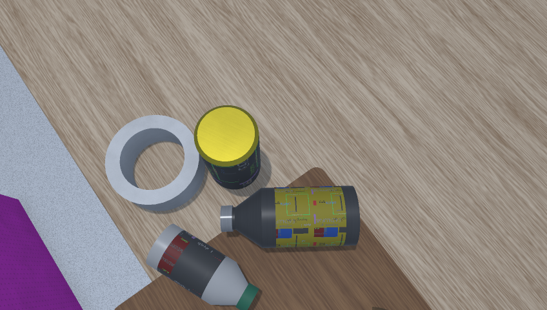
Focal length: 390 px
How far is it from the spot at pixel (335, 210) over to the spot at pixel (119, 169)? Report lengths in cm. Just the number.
25
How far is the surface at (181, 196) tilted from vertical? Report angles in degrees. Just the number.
1
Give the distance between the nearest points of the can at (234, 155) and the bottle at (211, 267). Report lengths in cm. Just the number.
7
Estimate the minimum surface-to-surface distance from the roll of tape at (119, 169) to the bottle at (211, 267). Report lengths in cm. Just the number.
2
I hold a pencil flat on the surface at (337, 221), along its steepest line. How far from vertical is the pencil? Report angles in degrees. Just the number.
72
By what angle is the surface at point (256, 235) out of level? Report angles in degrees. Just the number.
58
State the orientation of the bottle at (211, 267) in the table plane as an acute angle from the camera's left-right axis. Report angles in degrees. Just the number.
30
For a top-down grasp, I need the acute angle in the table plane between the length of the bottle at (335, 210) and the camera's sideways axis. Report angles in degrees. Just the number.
2
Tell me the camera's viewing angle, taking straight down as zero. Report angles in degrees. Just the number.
17
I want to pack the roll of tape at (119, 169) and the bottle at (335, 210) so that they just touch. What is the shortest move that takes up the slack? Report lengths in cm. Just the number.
4
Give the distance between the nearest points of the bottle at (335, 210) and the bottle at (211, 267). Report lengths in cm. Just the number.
2
